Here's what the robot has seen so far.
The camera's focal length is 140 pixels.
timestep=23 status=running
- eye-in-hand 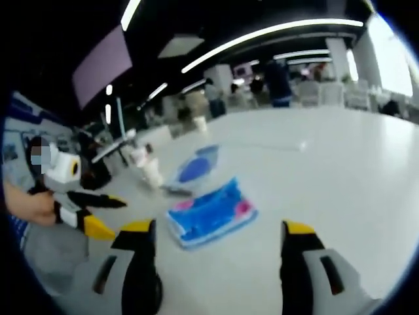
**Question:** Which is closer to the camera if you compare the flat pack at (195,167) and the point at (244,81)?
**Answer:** the flat pack at (195,167)

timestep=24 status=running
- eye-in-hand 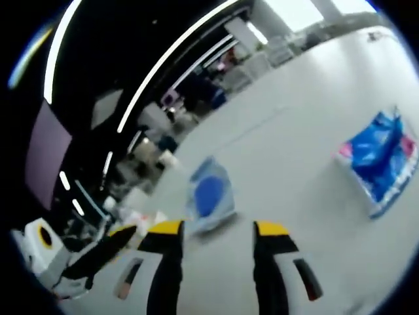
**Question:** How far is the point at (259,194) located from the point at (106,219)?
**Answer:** 26 in

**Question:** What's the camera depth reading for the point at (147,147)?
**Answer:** 173 in

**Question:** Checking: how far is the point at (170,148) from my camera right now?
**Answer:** 134 in

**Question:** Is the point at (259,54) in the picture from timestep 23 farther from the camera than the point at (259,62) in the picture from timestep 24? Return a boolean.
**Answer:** true

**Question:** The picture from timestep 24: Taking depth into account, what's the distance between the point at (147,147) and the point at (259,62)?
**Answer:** 167 in

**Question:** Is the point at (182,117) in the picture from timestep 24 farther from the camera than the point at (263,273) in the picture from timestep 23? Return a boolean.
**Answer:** true

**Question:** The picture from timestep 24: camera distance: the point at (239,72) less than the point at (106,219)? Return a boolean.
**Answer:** false

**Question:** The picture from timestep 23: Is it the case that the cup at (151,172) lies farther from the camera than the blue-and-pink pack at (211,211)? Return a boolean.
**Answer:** true

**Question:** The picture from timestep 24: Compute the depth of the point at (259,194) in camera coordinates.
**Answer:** 8 in

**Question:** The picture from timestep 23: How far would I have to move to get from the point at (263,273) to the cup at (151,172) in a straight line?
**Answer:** 13 in

